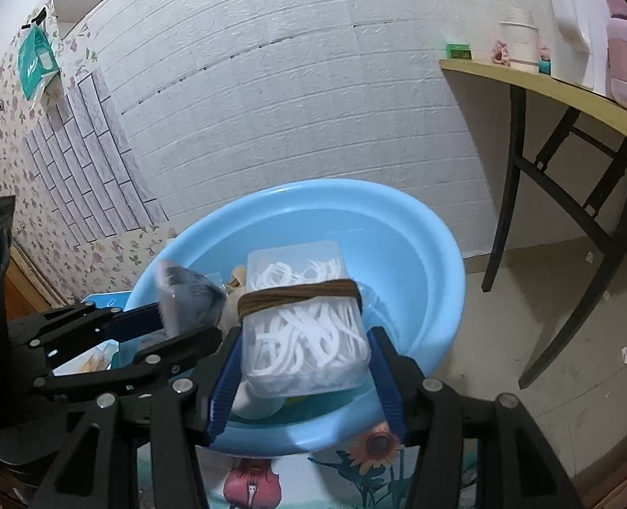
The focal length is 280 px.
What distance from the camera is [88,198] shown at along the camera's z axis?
760 millimetres

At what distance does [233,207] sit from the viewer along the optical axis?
0.277 meters

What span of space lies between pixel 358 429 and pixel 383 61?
675 mm

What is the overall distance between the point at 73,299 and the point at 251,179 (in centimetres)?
147.0

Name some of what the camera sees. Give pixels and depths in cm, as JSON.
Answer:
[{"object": "basin", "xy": [444, 250], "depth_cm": 15.7}, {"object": "printed mat", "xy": [310, 495], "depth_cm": 13.1}]

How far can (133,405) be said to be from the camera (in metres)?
0.063

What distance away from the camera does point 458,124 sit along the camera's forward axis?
0.577 metres

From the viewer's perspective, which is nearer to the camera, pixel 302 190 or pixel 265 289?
pixel 265 289

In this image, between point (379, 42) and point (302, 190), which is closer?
point (302, 190)

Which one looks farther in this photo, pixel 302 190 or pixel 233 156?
pixel 233 156

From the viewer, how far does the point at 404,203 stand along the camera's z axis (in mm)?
209

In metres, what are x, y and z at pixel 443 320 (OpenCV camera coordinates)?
(0.063, 0.032, 0.120)

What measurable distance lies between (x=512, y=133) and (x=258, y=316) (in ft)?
2.266

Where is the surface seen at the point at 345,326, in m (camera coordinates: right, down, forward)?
(0.013, 0.030, 0.110)

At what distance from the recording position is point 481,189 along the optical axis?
0.688m

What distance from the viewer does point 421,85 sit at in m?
0.528

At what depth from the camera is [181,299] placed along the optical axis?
0.136 metres

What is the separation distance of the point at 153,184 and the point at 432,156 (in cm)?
81.8
